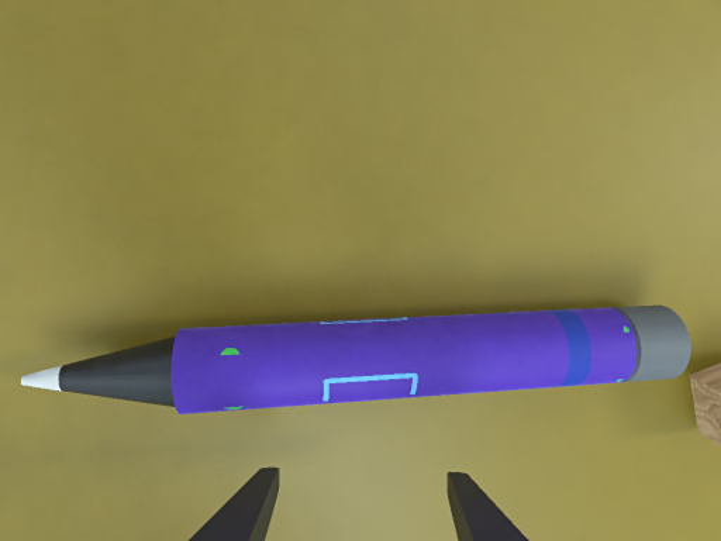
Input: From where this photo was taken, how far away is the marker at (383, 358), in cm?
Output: Roughly 9.3 cm from the viewpoint.
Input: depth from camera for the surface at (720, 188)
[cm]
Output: 11.3 cm.
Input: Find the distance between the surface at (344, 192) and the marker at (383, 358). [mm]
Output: Looks like 35 mm.
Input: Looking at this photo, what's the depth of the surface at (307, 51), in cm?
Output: 9.4 cm or so.
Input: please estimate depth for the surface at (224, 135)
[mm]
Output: Around 95 mm.
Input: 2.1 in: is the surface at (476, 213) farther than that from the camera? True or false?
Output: true
